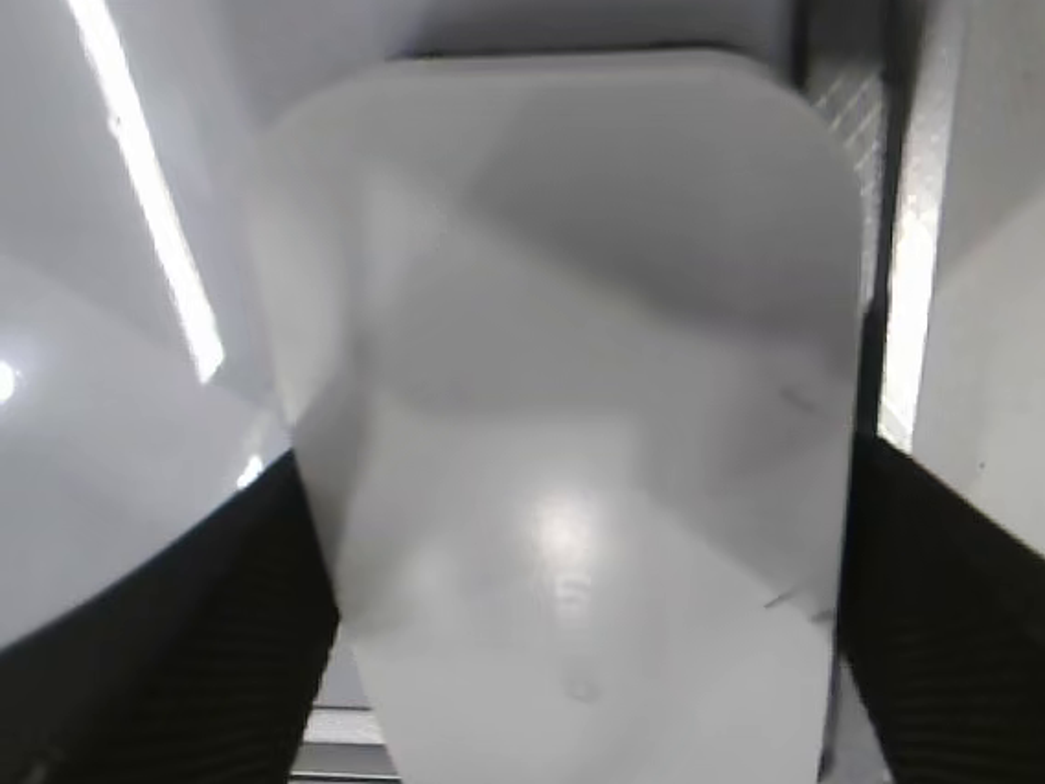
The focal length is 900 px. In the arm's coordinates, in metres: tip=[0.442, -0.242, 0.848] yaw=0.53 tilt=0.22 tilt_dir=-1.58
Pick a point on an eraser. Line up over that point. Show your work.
Eraser: at (573, 418)
Spot straight below the gripper: (584, 498)
Offset right in the picture ≈ 0.000 m
Offset up in the picture ≈ 0.024 m
Picture right, in the arm's axes = (cos(yaw), sin(yaw)) = (cos(0.53), sin(0.53)) = (0.863, 0.506)
Picture up, in the arm's axes = (-sin(yaw), cos(yaw)) = (-0.506, 0.863)
Move = offset right × picture right + offset up × picture up = 0.000 × (0.863, 0.506) + 0.024 × (-0.506, 0.863) = (-0.012, 0.021) m
Target = tip + move = (0.442, -0.242) + (-0.012, 0.021) = (0.430, -0.221) m
Length of the move = √((-0.012)² + 0.021²) = 0.024 m
Lined up already (within 0.02 m)? 0.024 ≥ 0.02, so no
